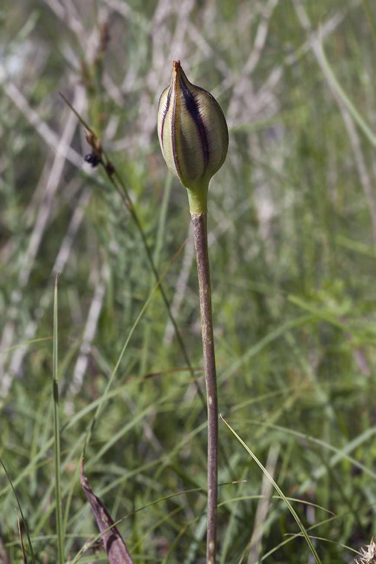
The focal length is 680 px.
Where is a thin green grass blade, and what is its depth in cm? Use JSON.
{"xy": [124, 349], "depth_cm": 21.7}
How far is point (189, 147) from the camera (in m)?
0.168
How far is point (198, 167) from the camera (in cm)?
17.1
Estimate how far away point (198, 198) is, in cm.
17.5
